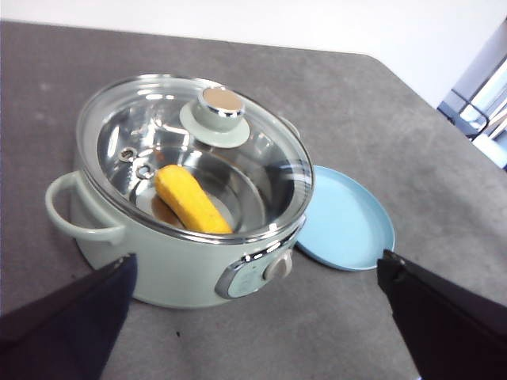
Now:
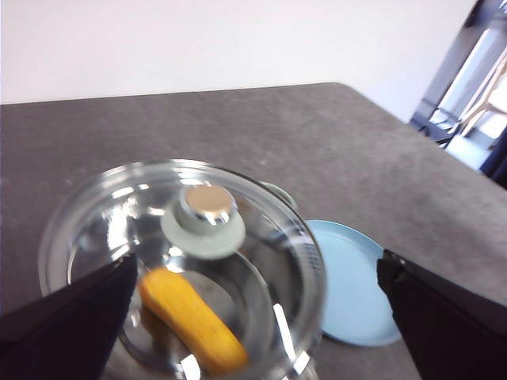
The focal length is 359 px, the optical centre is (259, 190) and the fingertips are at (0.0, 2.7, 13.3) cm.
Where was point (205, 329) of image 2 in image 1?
[204, 213]
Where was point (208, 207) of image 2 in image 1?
[220, 104]
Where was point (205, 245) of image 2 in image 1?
[214, 137]
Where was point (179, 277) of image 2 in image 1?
[189, 174]
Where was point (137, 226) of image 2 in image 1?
[161, 135]
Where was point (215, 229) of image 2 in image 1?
[224, 122]
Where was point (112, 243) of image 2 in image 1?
[138, 141]
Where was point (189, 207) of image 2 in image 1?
[205, 101]
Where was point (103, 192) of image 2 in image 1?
[135, 93]
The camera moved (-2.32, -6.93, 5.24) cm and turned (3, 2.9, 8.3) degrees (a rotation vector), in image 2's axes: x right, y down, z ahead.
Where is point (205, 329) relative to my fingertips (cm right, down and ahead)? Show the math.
Same point in image 1: (204, 213)
Lens distortion: small
Corrected for the turn = (204, 213) rotated by (-3, -2.9, -8.3) degrees = (190, 241)
Disparity in y = 241 - 329 = -88 px
Pixels from centre = 241 - 190 = 51 px
Depth = (focal length * move down - pixels from centre * move ahead) / disparity = (359 * (-6.93) - 51 * 5.24) / (-88) = (-2487.87 - 267.24) / (-88) = -2755.11 / (-88) = 31.3 cm
Right of the camera = (x - centre x) * depth / focal length = (205 - 259) * 31.3 / 359 = -4.7 cm
Down from the camera = (y - centre y) * depth / focal length = (329 - 190) * 31.3 / 359 = 12.1 cm
From the fingertips = (right, down, depth) - fingertips = (-4.7, 12.1, 31.3) - (0.0, 2.7, 13.3) = (-4.7, 9.4, 18.0) cm
Between the fingers? no
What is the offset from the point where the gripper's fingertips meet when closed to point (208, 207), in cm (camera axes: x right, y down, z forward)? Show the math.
Same point in image 1: (220, 104)
Lens distortion: small
Corrected for the turn = (220, 104) rotated by (-3, -2.9, -8.3) degrees = (191, 131)
Disparity in y = 131 - 207 = -76 px
Pixels from centre = 131 - 190 = -59 px
Depth = (focal length * move down - pixels from centre * move ahead) / disparity = (359 * (-6.93) - (-59) * 5.24) / (-76) = (-2487.87 - (-309.16)) / (-76) = -2178.71 / (-76) = 28.7 cm
Right of the camera = (x - centre x) * depth / focal length = (208 - 259) * 28.7 / 359 = -4.1 cm
Down from the camera = (y - centre y) * depth / focal length = (207 - 190) * 28.7 / 359 = 1.4 cm
From the fingertips = (right, down, depth) - fingertips = (-4.1, 1.4, 28.7) - (0.0, 2.7, 13.3) = (-4.1, -1.3, 15.4) cm
Between the fingers? no
